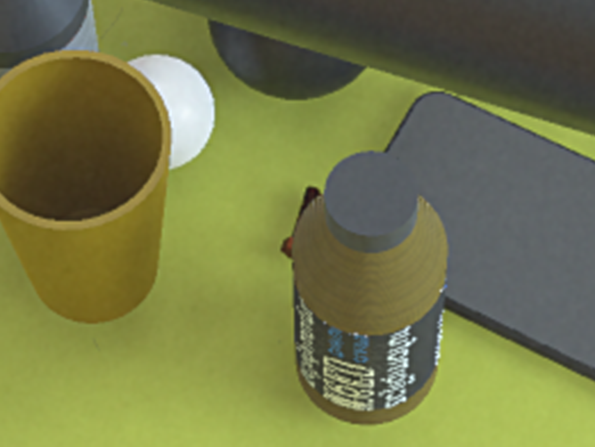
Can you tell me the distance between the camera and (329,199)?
35.66 inches

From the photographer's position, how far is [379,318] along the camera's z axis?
933 mm

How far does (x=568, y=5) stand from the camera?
0.409 meters

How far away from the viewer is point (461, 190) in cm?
104.9

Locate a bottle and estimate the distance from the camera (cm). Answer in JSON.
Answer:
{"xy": [368, 290], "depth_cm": 92.5}

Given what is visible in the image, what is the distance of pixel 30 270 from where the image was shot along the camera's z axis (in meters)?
1.002
